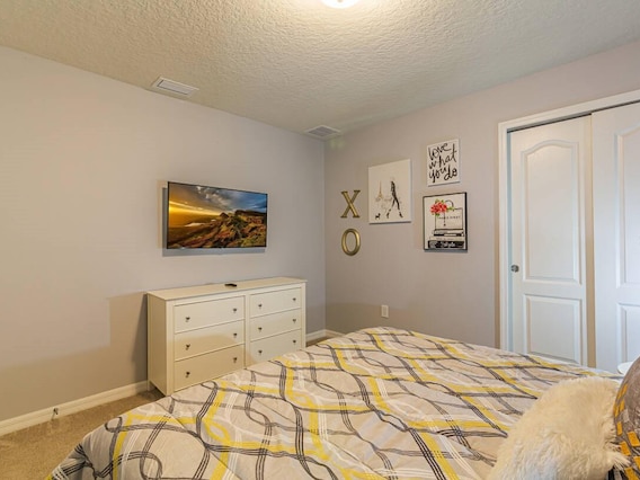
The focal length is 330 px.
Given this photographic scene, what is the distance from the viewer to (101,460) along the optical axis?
1.03 m

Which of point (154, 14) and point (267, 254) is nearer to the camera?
point (154, 14)

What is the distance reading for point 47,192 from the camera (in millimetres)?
2430

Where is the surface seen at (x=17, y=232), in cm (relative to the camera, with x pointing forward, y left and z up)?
(232, 203, 5)

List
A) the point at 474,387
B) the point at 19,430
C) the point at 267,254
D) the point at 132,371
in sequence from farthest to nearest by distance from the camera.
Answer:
the point at 267,254 > the point at 132,371 > the point at 19,430 > the point at 474,387

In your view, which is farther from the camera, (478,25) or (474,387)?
(478,25)

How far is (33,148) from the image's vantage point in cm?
238

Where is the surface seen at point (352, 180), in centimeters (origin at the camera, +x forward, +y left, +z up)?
(393, -39, 71)

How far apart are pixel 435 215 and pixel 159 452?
284 cm

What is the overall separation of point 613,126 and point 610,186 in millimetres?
416

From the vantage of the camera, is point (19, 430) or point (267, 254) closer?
point (19, 430)

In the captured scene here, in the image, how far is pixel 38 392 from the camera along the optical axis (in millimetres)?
2379

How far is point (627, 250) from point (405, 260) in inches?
69.1

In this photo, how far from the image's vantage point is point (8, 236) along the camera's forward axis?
2.29m

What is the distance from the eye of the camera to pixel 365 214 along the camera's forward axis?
3.80m

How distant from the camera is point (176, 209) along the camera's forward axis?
292cm

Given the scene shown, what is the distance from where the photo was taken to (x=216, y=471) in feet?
2.80

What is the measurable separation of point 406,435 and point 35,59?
3.22 meters

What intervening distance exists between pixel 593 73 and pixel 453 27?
1.18 meters

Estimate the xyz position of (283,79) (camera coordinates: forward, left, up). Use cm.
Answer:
(267, 29, 130)

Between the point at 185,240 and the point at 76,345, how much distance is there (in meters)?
1.09

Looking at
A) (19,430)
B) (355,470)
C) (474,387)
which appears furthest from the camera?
(19,430)

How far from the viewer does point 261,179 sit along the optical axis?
144 inches
